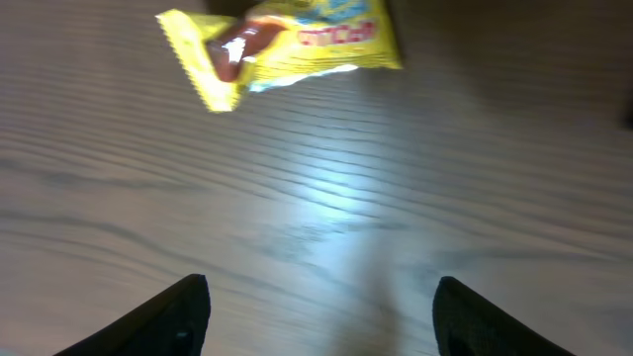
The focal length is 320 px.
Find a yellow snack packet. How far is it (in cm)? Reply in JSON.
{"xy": [298, 40], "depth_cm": 14.9}
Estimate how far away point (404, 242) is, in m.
0.200
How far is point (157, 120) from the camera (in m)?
0.215
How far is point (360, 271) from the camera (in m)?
0.215
